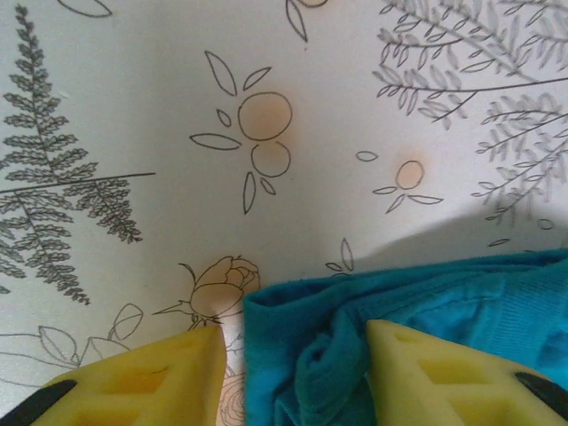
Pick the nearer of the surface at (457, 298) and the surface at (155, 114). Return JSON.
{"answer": "surface at (155, 114)"}
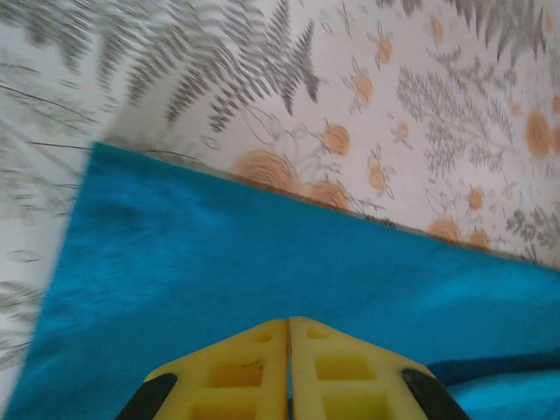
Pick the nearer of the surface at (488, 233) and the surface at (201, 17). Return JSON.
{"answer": "surface at (201, 17)"}
